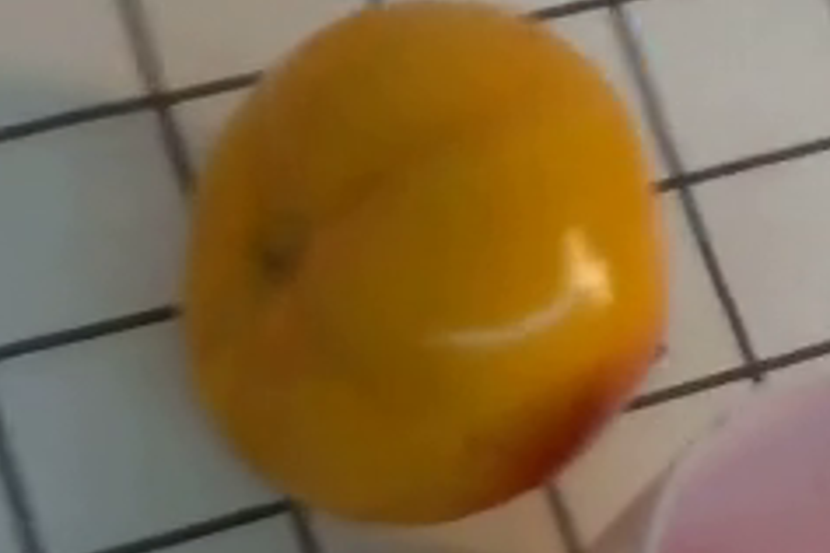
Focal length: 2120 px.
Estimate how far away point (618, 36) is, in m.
0.407
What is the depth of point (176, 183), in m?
0.383
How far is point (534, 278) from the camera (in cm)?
30.2
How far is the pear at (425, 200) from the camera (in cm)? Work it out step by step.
Real size ≈ 7.9 cm
Edges: (425, 1), (425, 526)
Apparent size = 526 − 1 = 525 px
Distance = focal length × real size ÷ apparent size = 2120 × 7.9 ÷ 525 = 31.9 cm
